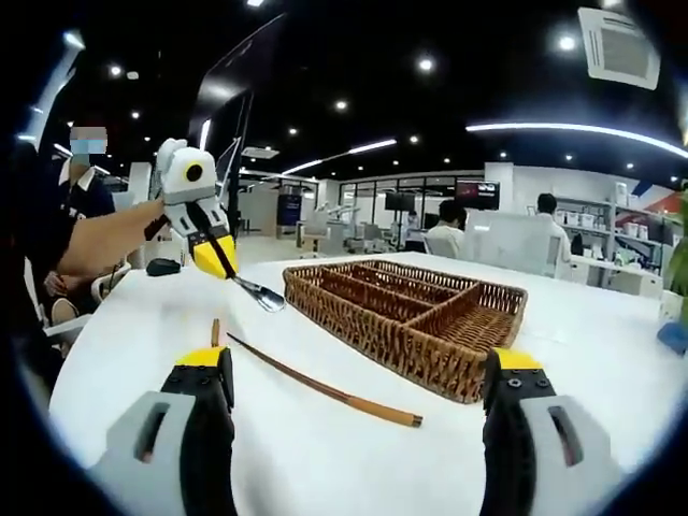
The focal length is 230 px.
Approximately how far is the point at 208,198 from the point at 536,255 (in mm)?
1071

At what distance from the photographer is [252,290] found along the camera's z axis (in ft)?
0.58

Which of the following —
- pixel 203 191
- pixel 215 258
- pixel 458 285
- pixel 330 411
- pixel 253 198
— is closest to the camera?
pixel 330 411

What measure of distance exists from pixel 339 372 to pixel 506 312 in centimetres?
30.1

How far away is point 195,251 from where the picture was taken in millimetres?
194

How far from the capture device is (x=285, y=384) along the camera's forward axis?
171 millimetres

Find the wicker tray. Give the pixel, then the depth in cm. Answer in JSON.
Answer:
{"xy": [409, 312], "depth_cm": 28.3}

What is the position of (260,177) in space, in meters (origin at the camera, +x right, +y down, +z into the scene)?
(-2.330, -1.792, 5.082)

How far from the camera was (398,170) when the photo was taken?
203.58 inches

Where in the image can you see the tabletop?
(323,452)

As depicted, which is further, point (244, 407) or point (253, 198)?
point (253, 198)

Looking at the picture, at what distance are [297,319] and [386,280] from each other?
188 mm

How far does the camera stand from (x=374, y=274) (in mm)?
446

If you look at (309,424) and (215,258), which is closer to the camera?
(309,424)

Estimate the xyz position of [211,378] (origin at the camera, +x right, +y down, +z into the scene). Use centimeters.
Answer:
(-5.8, 5.2, 6.7)

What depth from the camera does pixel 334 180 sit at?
5355mm

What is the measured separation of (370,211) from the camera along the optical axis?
540.6cm

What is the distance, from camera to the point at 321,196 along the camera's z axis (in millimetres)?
5351

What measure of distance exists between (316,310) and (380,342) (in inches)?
4.49
